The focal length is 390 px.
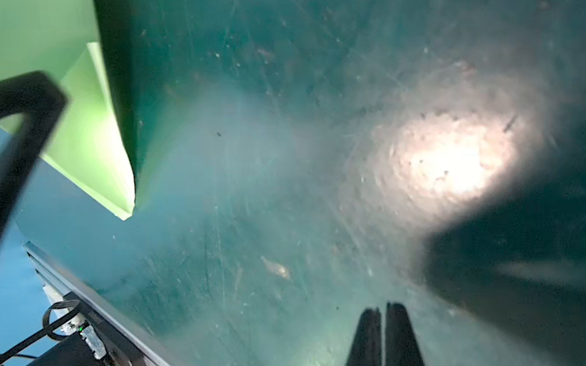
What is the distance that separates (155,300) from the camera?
0.993ft

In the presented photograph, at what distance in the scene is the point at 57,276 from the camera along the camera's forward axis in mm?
590

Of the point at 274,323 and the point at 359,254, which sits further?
the point at 274,323

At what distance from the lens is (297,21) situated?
0.307ft

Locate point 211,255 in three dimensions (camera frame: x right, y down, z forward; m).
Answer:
(-0.035, 0.029, 0.199)

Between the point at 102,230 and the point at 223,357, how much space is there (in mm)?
142

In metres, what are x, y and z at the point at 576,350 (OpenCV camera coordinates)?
(0.060, 0.033, 0.077)

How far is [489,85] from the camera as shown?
0.07 metres

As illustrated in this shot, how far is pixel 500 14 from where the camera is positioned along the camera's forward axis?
5.8 cm

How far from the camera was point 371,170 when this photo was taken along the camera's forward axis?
98 millimetres

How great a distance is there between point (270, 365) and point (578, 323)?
15.3cm

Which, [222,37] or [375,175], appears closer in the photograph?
[375,175]

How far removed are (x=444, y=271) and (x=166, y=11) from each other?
0.384 ft

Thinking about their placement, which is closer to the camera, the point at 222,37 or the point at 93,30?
the point at 222,37

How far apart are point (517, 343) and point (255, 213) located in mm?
94

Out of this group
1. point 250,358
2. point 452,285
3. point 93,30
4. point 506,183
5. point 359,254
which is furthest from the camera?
point 250,358

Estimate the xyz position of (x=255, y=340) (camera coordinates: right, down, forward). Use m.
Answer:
(-0.014, 0.067, 0.204)

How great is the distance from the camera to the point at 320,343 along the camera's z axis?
158mm

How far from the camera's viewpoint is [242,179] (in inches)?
5.80

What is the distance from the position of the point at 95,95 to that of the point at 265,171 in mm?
99

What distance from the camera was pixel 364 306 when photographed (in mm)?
127

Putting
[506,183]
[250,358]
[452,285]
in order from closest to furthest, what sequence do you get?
[506,183] → [452,285] → [250,358]

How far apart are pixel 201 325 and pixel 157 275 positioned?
1.76 inches
